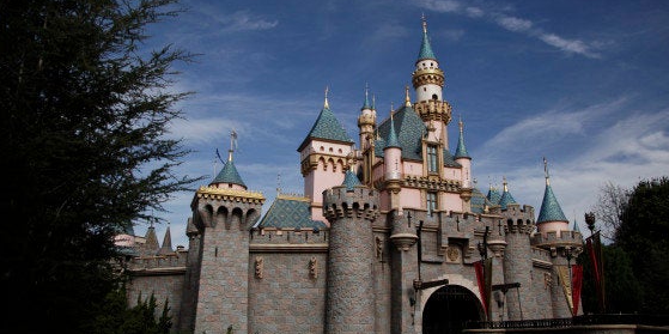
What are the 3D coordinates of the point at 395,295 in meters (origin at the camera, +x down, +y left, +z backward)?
(5.71, -2.72, -25.21)

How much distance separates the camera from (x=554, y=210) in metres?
33.6

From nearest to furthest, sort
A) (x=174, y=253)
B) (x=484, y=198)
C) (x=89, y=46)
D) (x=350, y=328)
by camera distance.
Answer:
(x=89, y=46) → (x=350, y=328) → (x=174, y=253) → (x=484, y=198)

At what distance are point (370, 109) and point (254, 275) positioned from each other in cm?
1952

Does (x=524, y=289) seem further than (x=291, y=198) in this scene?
No

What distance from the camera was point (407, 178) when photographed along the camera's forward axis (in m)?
33.0

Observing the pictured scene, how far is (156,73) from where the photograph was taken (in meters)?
12.1

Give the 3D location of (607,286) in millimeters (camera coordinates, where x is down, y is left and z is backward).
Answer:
(8001, -18241, -37511)

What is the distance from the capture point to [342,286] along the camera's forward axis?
24.1m

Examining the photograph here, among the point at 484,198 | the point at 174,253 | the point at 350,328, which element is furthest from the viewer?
the point at 484,198

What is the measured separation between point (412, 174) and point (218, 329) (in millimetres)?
15171

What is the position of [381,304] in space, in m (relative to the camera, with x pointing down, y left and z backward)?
(6.16, -2.09, -25.34)

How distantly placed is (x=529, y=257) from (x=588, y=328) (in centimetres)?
1006

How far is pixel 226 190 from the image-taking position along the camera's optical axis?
84.7 ft

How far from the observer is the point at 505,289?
25235 mm

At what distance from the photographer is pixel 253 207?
26.0 metres

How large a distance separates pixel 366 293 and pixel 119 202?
48.3 ft

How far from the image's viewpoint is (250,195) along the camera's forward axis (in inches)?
1023

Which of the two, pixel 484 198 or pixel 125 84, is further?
pixel 484 198

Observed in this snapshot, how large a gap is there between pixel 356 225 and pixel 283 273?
3.96m

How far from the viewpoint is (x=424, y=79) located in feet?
134

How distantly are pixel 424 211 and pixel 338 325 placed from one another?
6714 mm

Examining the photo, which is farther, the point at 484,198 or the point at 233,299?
the point at 484,198
